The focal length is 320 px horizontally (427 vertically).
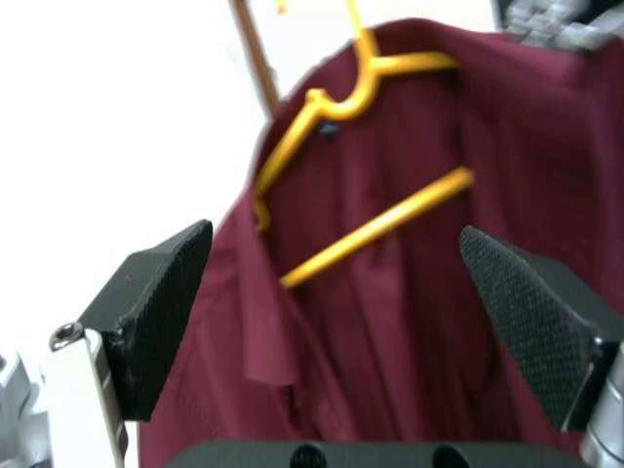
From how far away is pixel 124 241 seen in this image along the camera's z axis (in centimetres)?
54.9

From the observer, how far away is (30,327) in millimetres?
433
